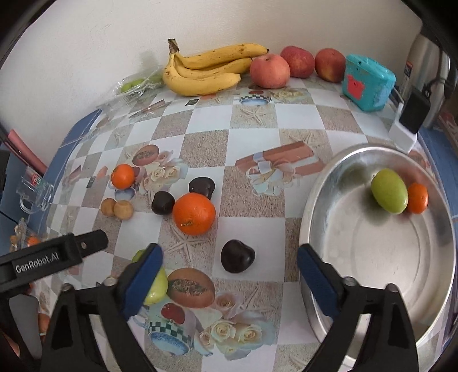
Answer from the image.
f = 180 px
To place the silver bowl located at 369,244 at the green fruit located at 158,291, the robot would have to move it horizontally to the left in the image.
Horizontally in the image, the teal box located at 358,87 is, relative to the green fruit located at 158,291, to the right.
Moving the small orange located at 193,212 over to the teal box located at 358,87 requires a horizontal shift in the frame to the right.
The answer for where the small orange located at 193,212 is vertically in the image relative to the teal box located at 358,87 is down.
